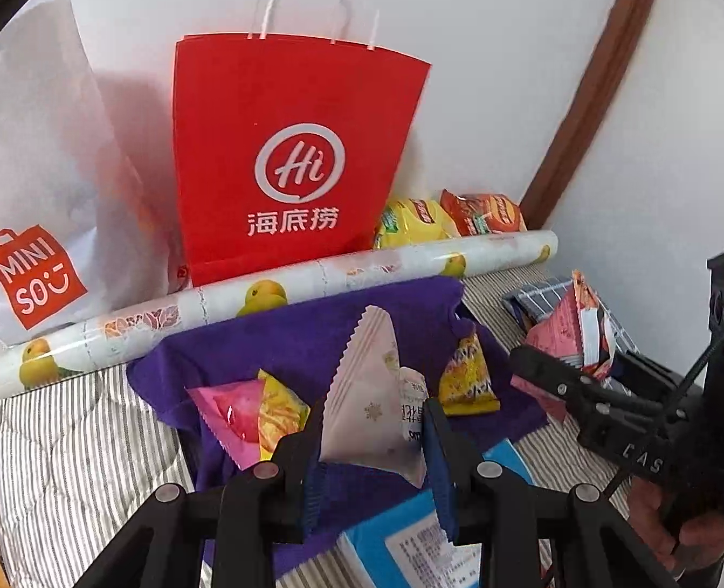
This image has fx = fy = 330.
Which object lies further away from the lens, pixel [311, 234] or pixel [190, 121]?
Pixel [311, 234].
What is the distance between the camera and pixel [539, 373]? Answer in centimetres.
15.5 cm.
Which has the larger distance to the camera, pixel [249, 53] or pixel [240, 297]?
Pixel [240, 297].
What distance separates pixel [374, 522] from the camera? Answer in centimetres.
17.8 cm.
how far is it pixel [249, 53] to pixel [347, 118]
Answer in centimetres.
11.0 cm.
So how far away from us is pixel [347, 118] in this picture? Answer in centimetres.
27.1 cm.
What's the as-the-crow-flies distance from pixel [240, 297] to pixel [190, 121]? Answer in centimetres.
16.6 cm.
